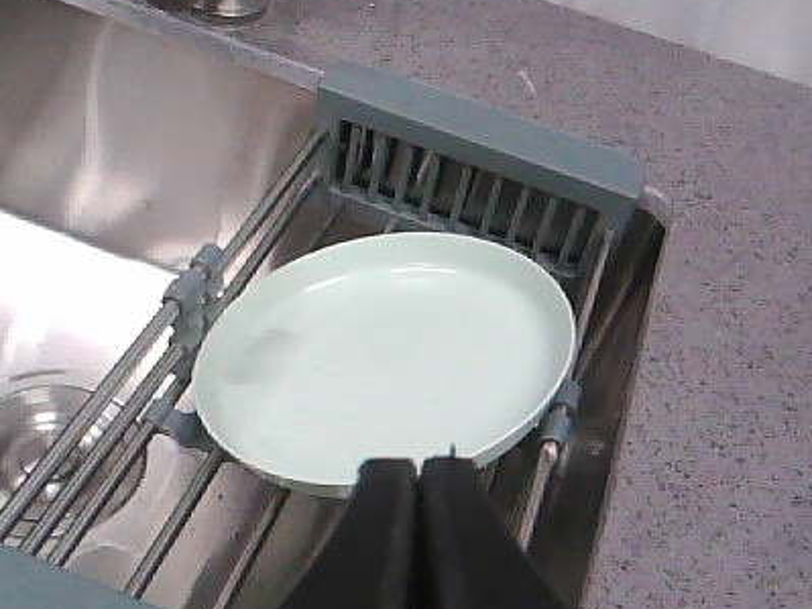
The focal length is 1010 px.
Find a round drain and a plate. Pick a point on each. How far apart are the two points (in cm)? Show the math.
Round drain: pixel (13, 432), depth ~ 60.8 cm
Plate: pixel (416, 347), depth ~ 50.2 cm
Offset in the image plane ~ 24.8 cm
Depth offset = 60.8 - 50.2 = 10.6 cm
Straight-line distance = sqrt(offset in the image plane**2 + depth offset**2) = sqrt(24.8**2 + 10.6**2) = 27.0 cm
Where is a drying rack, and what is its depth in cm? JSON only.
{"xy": [403, 153], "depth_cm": 58.5}
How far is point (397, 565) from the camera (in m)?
0.091
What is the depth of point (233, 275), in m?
0.546
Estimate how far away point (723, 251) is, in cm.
53.4
